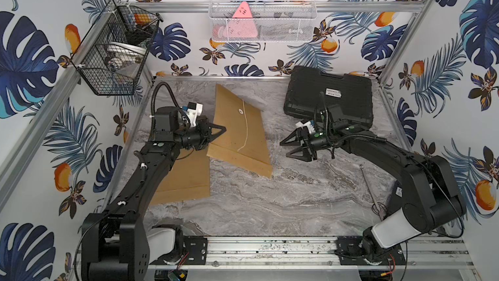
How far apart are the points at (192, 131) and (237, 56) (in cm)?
57.5
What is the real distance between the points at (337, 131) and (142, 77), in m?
0.982
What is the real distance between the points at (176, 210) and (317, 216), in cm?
48.4
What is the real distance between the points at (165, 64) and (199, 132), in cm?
64.7
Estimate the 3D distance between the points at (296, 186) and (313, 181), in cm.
6.7
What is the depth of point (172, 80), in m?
1.241
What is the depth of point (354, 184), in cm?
89.8
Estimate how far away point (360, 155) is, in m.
0.635
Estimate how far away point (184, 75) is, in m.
1.292
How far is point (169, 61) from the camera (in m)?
1.216
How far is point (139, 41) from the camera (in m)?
0.938
